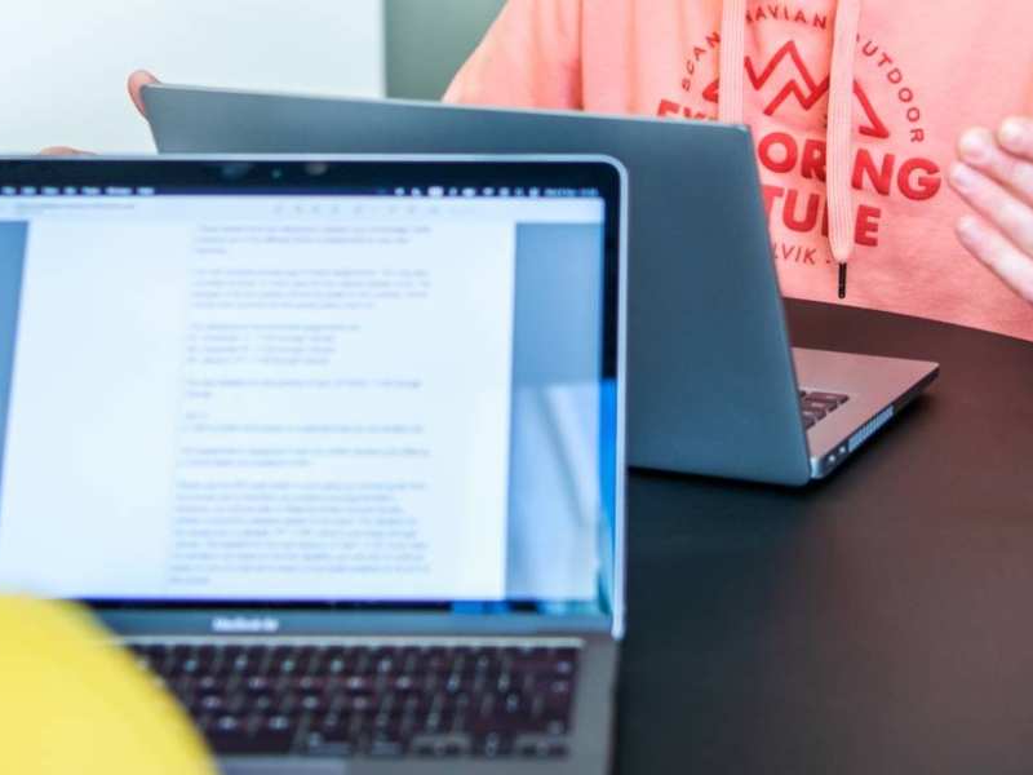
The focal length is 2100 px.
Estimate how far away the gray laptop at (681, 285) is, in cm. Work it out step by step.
Endpoints: (188, 85), (792, 484)
Actual size ≈ 35.1 cm
Size in the image = √((792 - 188)² + (484 - 85)²) = 724 px
Depth = focal length × actual size / size in the image = 2100 × 35.1 / 724 = 101.8 cm
